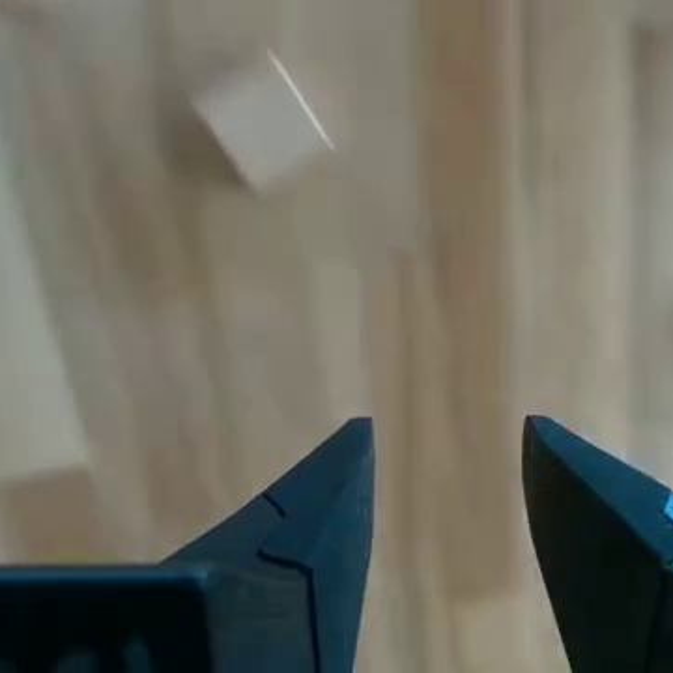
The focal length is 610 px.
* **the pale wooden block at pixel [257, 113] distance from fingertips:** 5.6 in.
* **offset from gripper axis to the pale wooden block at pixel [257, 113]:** 2.3 in to the left, 2.2 in up.
